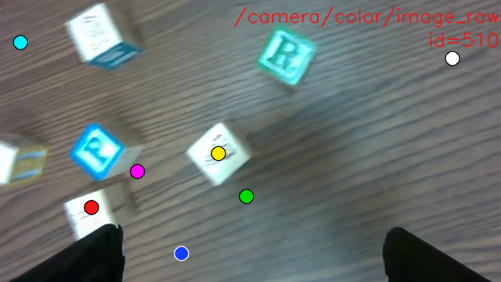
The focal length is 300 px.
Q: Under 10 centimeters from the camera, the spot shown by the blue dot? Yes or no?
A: No
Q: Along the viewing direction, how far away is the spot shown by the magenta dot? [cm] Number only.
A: 23.8
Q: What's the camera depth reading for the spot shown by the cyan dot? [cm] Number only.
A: 24.5
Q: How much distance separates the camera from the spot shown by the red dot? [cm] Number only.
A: 21.2
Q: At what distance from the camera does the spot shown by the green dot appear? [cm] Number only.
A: 22.5
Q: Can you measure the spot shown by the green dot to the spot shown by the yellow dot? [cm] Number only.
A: 4.7
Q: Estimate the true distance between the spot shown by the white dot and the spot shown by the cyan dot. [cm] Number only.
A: 32.5
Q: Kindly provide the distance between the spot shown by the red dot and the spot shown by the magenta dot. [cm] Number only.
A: 4.0
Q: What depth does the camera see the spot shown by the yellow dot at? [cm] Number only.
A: 19.6
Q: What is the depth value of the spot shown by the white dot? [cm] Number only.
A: 19.3
